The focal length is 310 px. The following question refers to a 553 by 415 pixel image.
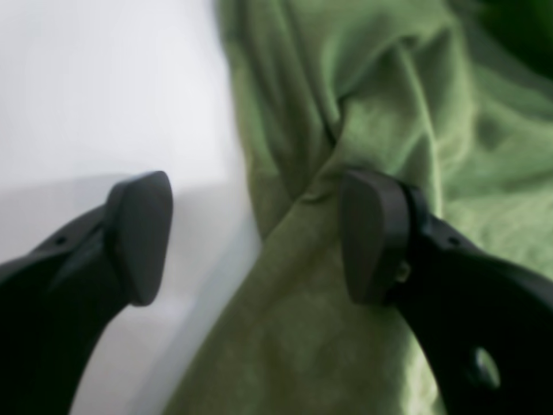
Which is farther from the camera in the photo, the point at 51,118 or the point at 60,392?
the point at 51,118

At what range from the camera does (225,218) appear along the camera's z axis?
4.57 inches

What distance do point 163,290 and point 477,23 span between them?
0.507 feet

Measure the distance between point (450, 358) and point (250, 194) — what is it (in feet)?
0.244

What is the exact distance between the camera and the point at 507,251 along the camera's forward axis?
0.402 feet

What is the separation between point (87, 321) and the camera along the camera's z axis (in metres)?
0.071

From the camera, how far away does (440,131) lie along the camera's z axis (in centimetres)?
11.5

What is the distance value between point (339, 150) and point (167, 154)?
61mm

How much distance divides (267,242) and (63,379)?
66 millimetres

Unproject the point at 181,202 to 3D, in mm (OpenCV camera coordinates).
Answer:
(-35, -2, 114)

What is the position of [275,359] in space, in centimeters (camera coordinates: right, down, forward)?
(-0.1, 5.1, 10.5)

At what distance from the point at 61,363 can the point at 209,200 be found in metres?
0.066

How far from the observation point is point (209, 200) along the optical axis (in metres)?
0.116

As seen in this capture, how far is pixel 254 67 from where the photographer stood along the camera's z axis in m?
0.108

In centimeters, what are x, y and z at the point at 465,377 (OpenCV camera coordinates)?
(4.1, 3.7, 6.9)

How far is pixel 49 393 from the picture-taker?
6.2 cm

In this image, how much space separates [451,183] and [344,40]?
0.212 feet

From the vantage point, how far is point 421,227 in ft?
0.251

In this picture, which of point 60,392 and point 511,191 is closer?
point 60,392

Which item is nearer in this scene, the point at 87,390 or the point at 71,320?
the point at 71,320

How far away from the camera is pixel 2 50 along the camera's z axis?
0.322ft
